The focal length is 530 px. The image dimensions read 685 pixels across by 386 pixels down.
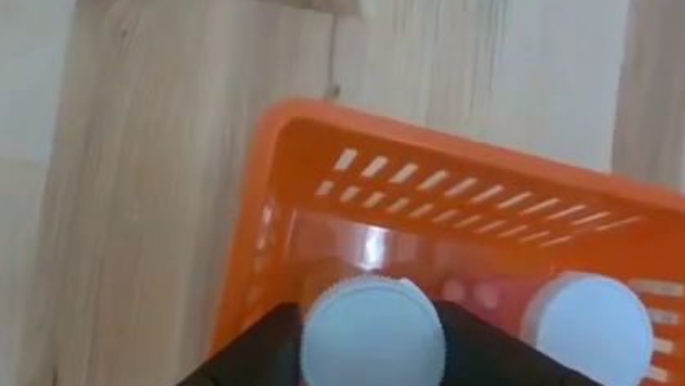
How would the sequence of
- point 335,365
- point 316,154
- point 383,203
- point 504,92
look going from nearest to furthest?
point 335,365 → point 316,154 → point 383,203 → point 504,92

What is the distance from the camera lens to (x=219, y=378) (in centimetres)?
6.9

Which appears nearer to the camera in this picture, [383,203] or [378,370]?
[378,370]

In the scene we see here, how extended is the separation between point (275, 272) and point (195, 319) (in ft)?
0.09

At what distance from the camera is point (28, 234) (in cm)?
14.5

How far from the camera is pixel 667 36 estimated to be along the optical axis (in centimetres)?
19.2

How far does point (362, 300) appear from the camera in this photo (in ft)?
0.31

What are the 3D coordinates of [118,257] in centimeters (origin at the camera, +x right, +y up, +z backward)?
(-6.5, -1.9, -15.0)

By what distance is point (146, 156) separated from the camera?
0.15 meters

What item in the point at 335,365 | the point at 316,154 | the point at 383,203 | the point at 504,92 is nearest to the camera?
the point at 335,365

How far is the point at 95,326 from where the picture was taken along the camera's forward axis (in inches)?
5.77

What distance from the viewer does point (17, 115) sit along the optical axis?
0.485ft

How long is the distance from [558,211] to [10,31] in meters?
0.16

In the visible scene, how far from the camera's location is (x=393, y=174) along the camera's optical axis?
12.5cm

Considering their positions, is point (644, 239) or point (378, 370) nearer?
point (378, 370)

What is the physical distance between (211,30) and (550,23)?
4.34 inches

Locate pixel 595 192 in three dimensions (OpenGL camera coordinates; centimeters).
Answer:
(5.4, 0.0, -11.7)

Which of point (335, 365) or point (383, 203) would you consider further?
point (383, 203)

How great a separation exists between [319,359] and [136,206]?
0.09m

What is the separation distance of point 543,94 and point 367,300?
0.384ft

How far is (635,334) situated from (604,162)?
90mm

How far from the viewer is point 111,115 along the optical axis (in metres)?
0.15

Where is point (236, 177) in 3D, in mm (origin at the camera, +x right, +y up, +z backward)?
(-32, 4, -158)
